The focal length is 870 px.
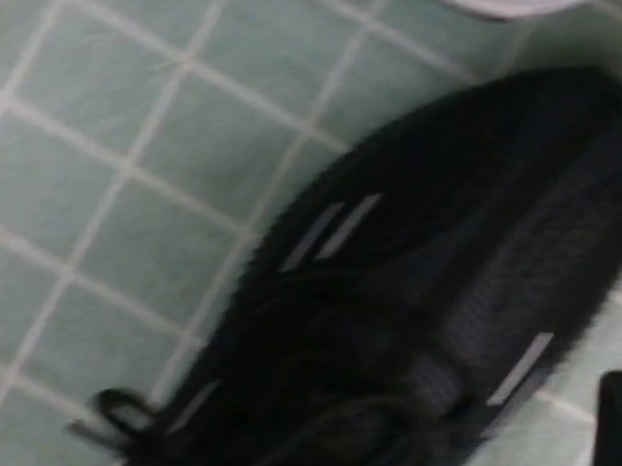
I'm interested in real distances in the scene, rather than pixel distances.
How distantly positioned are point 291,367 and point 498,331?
6.0cm

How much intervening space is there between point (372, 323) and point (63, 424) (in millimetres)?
113

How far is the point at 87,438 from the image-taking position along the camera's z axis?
0.936ft

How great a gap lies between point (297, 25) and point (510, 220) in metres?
0.092

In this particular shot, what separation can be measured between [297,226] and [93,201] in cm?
6.8

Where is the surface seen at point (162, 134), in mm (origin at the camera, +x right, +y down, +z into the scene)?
(-47, -31, 279)

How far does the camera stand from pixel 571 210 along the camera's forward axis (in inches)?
9.88

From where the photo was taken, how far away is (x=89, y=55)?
0.278m

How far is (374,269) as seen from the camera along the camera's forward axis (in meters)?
0.248

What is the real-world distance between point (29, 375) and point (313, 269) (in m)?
0.104

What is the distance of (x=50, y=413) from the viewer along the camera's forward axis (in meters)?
0.286

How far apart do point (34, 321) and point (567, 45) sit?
19.2 cm

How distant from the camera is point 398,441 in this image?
0.779 feet

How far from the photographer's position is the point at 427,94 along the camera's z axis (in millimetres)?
276

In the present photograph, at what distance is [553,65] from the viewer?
274 mm

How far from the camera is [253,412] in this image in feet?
0.776

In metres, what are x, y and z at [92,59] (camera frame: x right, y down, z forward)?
(-0.070, -0.056, 0.278)

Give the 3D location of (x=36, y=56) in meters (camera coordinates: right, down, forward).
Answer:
(-0.088, -0.057, 0.279)
